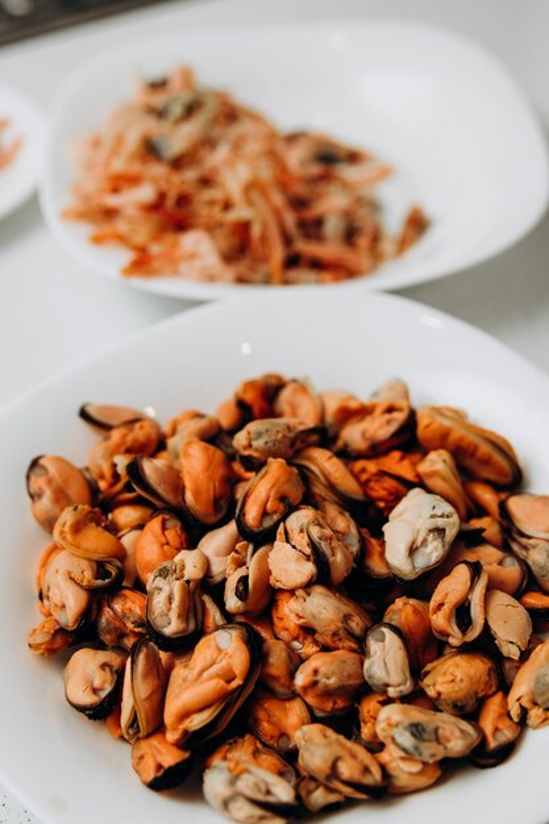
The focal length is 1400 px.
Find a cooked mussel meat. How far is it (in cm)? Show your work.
Pixel: (212, 683)
Edge pixels: (170, 743), (250, 627)
Apparent span = √((250 - 170)² + (743 - 627)²) = 141 px
True span ≈ 3.9 cm
Depth = focal length · true span / apparent span = 1400 · 3.9 / 141 = 38.7 cm
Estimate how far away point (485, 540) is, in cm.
42.7
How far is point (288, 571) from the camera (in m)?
0.399
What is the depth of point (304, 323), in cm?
50.0
